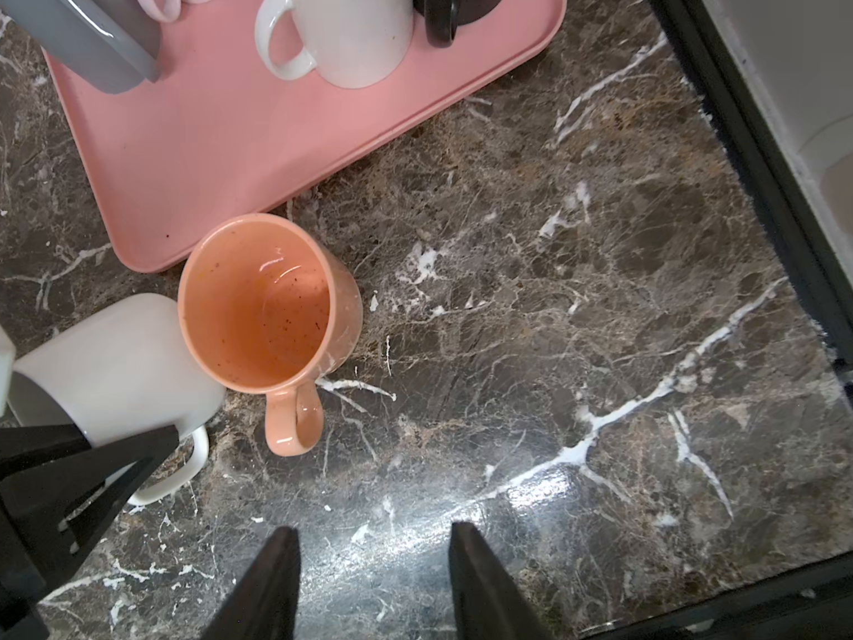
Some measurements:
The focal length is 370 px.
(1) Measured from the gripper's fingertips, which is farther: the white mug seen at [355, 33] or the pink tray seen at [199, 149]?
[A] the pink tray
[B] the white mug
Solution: A
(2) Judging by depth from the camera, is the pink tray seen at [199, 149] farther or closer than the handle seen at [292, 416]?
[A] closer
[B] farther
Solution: B
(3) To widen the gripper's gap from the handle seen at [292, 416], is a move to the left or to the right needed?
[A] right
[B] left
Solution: A
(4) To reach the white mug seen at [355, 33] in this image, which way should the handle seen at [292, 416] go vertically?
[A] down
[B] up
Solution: B
